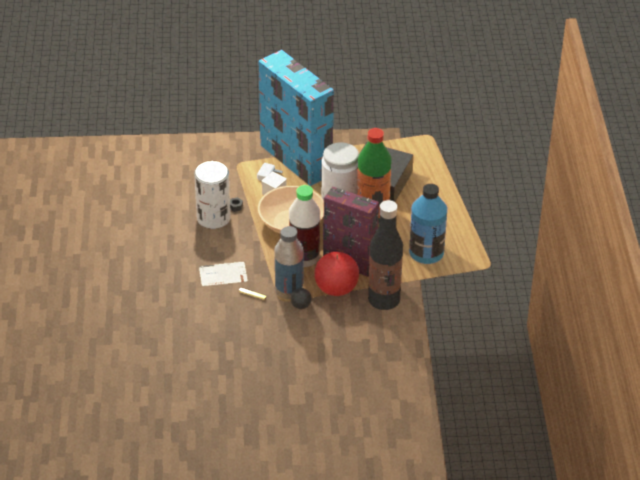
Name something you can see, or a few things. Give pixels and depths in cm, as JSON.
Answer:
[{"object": "jar", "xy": [340, 168], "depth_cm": 327.9}, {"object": "bottle", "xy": [374, 169], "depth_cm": 324.7}]

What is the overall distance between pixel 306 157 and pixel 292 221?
0.235m

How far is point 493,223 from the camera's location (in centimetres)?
426.1

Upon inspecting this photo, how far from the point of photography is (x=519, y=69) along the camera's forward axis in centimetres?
472.8

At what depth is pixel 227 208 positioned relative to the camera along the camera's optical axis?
3311 millimetres

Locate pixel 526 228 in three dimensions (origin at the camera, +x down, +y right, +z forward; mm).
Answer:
(-29, 513, 4249)

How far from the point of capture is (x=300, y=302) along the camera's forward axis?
3143 millimetres

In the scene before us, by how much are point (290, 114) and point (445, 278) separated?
0.902 meters

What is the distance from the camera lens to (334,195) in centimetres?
315.9

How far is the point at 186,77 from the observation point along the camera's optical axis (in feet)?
15.386

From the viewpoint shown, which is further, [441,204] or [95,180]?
[95,180]

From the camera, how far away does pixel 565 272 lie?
3496mm

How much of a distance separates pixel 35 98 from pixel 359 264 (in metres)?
1.684

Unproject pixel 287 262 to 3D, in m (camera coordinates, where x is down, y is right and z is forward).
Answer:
(0.041, -0.059, 3.124)

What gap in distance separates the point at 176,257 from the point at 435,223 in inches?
19.68

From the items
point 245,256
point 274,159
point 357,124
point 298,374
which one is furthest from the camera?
point 357,124

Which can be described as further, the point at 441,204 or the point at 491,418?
the point at 491,418

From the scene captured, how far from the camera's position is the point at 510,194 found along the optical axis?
434.3 centimetres
